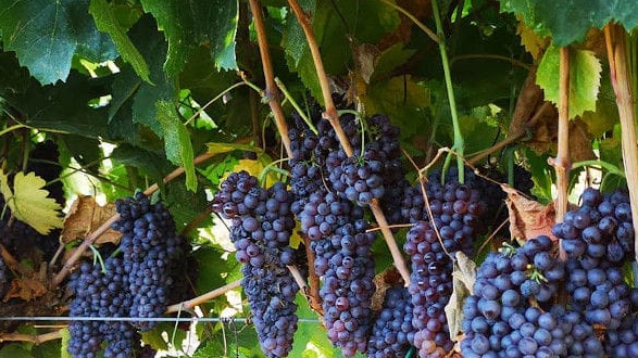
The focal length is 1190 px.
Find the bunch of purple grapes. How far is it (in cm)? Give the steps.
Location: (263, 255)
Edge pixels: (246, 173), (283, 357)
Apparent span = √((283 − 246)² + (357 − 173)²) = 188 px
True span ≈ 15.4 cm
Depth = focal length × true span / apparent span = 1190 × 15.4 / 188 = 97.5 cm
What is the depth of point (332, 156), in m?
0.91
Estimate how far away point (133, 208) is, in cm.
122.6
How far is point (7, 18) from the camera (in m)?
1.03
